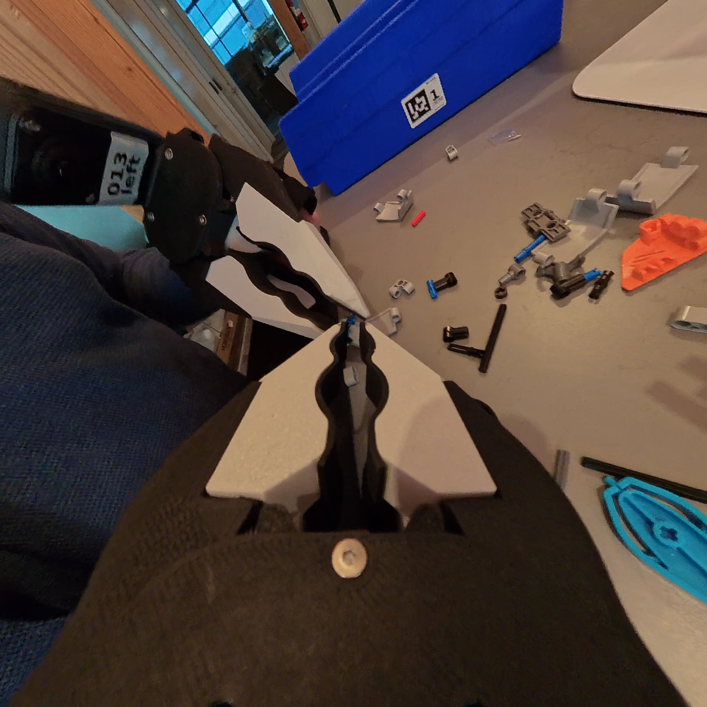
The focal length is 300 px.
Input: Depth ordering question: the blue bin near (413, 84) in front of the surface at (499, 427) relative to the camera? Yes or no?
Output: No
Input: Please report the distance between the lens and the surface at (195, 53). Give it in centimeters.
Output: 401.8
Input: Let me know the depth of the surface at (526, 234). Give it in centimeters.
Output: 20.5
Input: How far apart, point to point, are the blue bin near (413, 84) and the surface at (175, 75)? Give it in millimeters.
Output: 4900
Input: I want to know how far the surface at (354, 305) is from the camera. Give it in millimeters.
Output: 170
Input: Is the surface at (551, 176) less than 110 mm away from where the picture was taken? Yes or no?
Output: No
